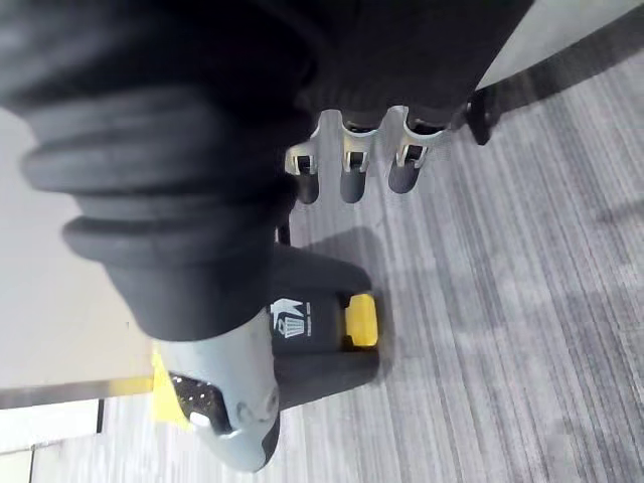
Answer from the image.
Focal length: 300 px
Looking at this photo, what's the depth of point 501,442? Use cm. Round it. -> Around 52 centimeters.
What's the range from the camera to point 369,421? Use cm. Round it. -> Roughly 71 centimeters from the viewpoint.
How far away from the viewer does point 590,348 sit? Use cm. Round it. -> About 46 centimeters from the camera.
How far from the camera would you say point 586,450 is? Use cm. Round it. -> That's 44 centimeters.
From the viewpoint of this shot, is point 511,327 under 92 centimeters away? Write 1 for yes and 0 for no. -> 1
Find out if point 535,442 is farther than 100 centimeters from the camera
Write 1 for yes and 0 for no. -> 0
